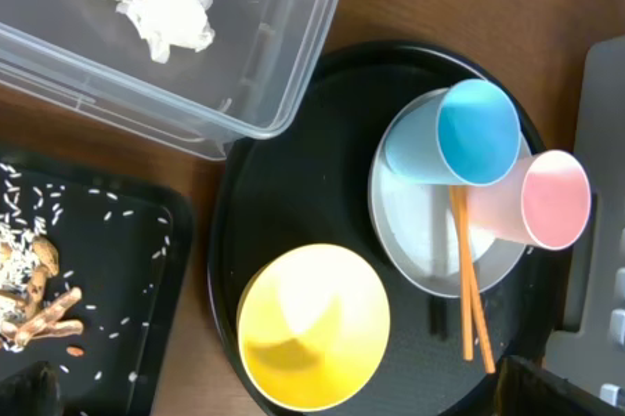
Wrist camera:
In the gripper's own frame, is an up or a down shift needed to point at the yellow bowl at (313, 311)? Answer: down
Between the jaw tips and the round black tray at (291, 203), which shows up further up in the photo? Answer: the round black tray at (291, 203)
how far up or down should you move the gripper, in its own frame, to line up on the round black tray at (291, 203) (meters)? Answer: down: 0.073 meters
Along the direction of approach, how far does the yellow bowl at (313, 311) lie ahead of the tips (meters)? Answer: 0.229 meters
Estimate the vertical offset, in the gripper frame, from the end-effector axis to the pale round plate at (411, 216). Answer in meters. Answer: down: 0.098 meters
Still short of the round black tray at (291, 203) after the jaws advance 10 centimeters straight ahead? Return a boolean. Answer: true
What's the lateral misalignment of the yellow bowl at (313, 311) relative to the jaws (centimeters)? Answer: right: 2.6 centimeters
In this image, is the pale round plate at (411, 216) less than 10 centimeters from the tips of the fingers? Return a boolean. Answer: false
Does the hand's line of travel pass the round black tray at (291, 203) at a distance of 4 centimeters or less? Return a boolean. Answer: false
